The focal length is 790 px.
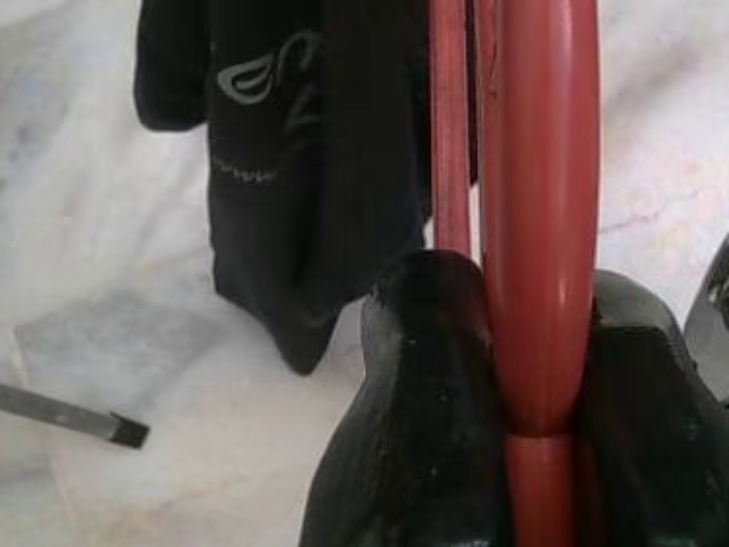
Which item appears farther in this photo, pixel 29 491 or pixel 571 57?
pixel 29 491

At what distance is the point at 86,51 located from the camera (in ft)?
2.83

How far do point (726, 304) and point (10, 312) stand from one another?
2.174ft

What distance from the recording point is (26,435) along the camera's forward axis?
0.77 m

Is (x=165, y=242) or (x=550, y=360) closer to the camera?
(x=550, y=360)

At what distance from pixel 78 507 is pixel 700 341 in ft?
1.88

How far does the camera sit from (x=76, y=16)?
2.864ft

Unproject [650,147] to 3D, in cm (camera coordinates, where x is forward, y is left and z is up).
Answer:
(85.3, -32.4, 14.1)

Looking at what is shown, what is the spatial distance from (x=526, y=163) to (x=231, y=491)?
2.426 feet

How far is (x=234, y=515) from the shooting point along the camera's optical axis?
2.476 feet

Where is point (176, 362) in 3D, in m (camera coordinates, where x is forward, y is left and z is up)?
(0.784, 0.179, -0.085)

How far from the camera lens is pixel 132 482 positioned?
760mm

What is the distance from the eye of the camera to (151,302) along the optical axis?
0.80 metres

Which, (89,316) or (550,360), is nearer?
(550,360)

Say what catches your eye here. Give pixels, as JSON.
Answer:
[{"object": "red hanger", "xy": [542, 140]}]

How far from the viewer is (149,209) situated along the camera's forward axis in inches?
32.32

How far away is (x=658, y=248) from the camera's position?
82.4cm

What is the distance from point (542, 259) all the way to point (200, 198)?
782 mm
